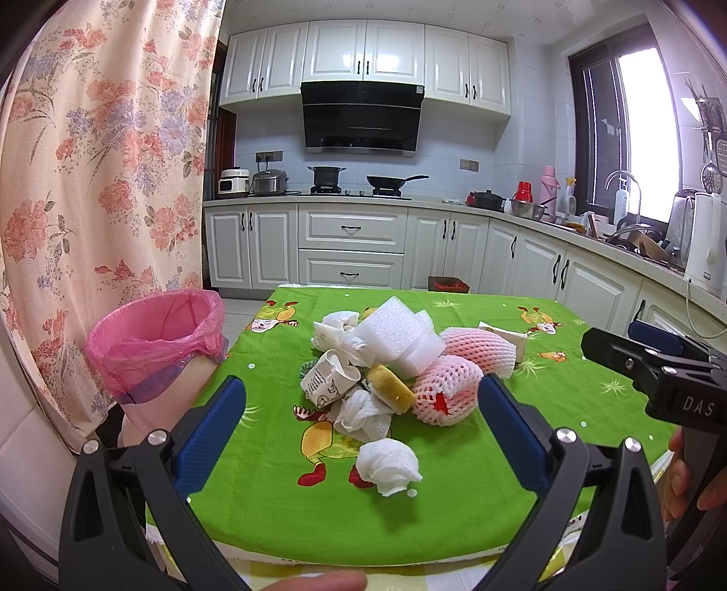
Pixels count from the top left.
**would the printed paper cup be more than 20 centimetres across
A) Yes
B) No**
B) No

